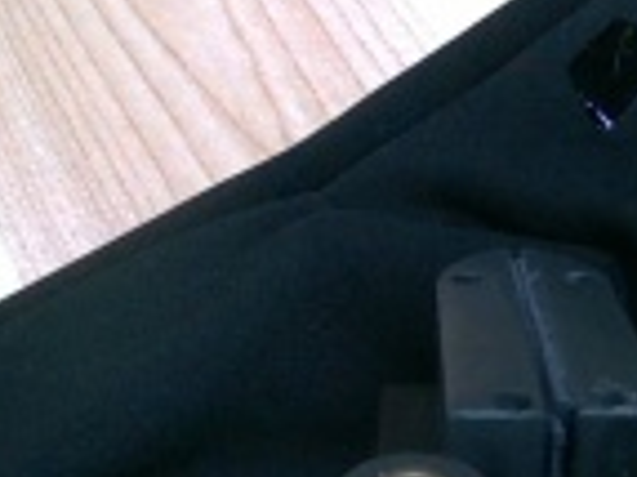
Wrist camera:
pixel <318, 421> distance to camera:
10 cm
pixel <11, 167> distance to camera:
14 cm
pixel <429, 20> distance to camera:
14 cm
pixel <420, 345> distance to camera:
10 cm
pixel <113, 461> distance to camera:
10 cm
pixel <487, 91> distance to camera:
11 cm
